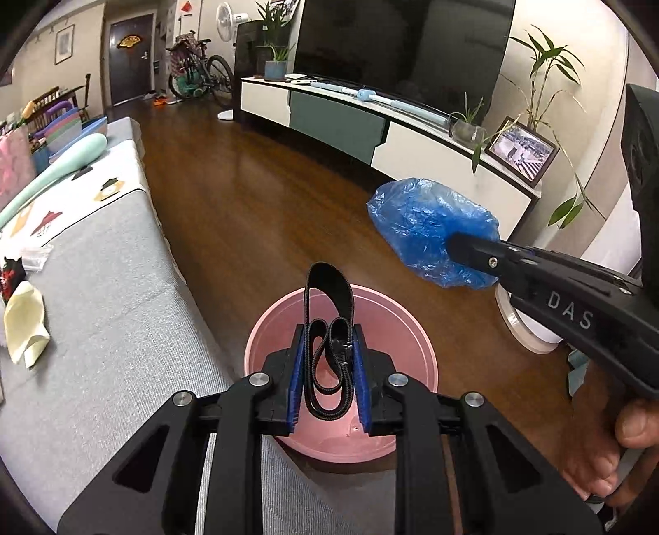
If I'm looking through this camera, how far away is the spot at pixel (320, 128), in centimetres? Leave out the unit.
105.2

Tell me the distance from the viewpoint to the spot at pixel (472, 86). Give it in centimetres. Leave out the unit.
60.4

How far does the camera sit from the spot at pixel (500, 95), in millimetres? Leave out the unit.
608

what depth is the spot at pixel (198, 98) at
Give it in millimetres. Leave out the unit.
2404

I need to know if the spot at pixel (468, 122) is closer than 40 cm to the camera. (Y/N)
N

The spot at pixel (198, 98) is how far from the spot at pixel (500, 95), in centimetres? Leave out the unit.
332.5

